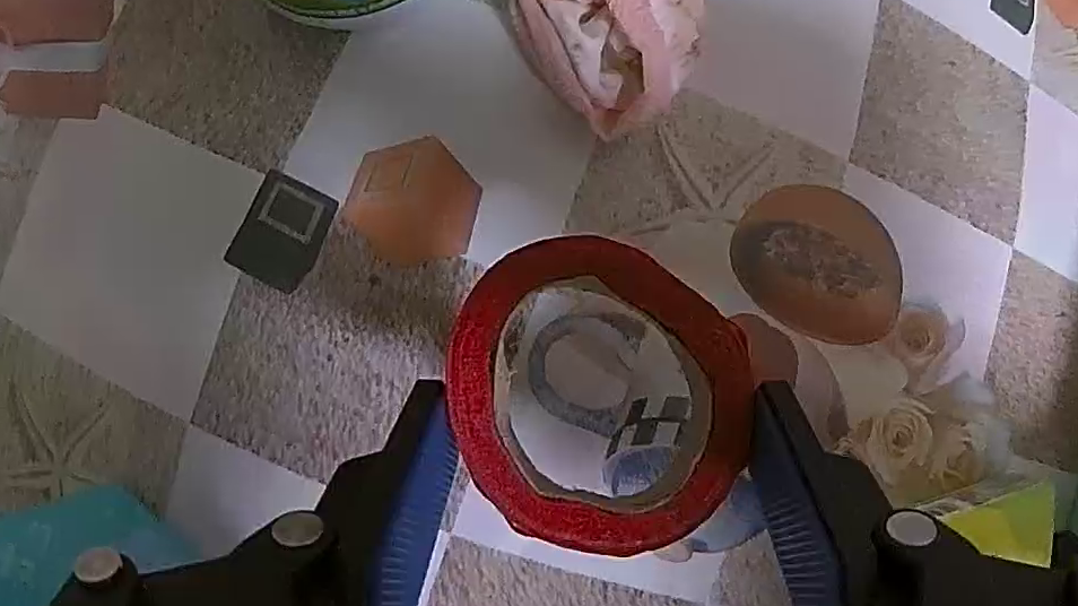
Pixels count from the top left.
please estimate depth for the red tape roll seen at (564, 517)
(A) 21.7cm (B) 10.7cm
(B)
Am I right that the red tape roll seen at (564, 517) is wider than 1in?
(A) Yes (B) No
(A)
